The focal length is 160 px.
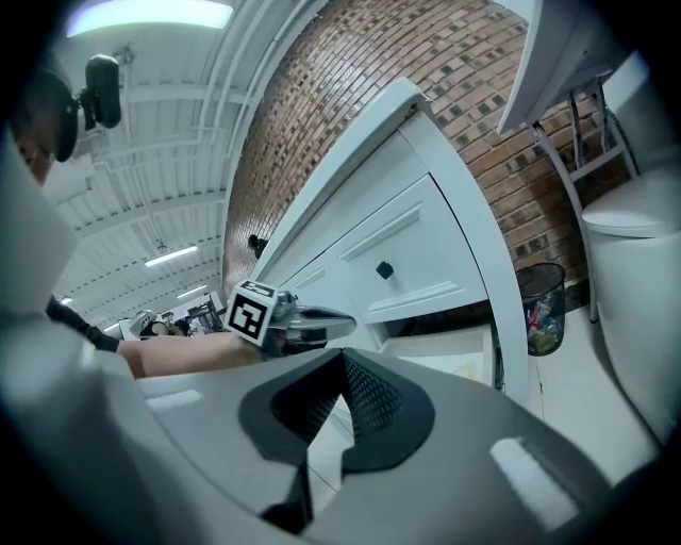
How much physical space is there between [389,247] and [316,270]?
0.794 feet

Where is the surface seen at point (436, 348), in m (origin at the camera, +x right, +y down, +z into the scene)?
(0.213, 0.175, 0.311)

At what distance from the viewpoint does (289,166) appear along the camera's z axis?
3.492 ft

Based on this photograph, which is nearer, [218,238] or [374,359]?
[374,359]

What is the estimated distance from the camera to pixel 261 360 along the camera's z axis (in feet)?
0.704

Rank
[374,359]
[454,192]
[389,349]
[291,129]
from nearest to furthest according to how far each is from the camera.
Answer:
[374,359], [454,192], [389,349], [291,129]

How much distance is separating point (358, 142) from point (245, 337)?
34.7 centimetres

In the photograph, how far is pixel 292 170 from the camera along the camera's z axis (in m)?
1.062

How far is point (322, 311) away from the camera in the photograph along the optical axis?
0.284m

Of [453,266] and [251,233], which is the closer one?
[453,266]

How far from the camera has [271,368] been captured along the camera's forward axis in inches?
2.66

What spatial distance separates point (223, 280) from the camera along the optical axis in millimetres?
3827

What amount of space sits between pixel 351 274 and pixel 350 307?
9.9cm

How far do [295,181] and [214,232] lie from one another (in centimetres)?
352.5

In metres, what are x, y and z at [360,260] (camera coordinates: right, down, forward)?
(0.040, -0.024, 0.350)

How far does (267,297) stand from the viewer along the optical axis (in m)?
0.212

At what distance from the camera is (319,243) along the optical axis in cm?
42.0
